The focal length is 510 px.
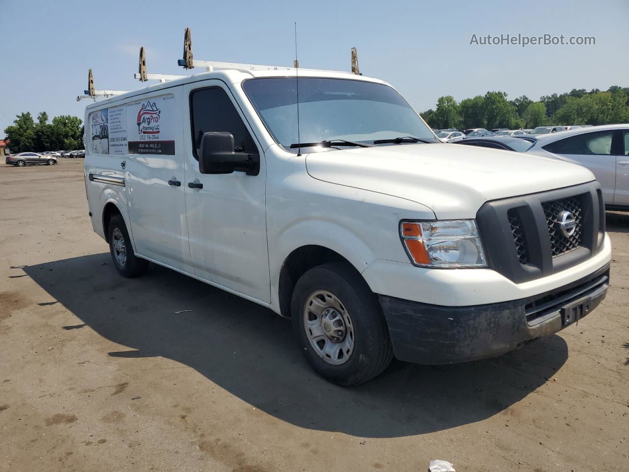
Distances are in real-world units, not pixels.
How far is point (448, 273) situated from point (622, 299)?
3.21 metres

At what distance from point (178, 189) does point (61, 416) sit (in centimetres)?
219

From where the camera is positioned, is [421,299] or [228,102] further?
[228,102]

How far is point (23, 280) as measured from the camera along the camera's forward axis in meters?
6.68

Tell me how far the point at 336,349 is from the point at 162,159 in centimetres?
272

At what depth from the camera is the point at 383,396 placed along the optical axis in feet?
10.9

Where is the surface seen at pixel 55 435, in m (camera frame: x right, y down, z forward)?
(-1.57, 1.21, 3.06)

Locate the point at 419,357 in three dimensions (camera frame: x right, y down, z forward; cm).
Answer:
(59, 68, 286)

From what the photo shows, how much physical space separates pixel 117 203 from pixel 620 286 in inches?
225

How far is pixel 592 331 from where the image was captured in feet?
13.9

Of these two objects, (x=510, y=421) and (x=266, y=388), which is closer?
(x=510, y=421)

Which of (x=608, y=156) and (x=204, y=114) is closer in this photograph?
(x=204, y=114)

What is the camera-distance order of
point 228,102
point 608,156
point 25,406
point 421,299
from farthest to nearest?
point 608,156
point 228,102
point 25,406
point 421,299

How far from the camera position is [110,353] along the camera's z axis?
423 centimetres

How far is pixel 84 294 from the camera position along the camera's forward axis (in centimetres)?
595

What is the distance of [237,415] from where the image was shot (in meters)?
3.20

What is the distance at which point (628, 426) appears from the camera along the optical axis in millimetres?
2902

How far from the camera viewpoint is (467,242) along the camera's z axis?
9.01 ft

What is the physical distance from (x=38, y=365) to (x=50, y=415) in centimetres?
94

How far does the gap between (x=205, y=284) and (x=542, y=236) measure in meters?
4.12

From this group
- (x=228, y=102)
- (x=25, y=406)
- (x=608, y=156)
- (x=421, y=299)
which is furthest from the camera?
(x=608, y=156)

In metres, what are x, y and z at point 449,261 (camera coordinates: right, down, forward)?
(0.73, 0.14, 2.74)

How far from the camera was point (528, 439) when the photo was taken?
280 cm
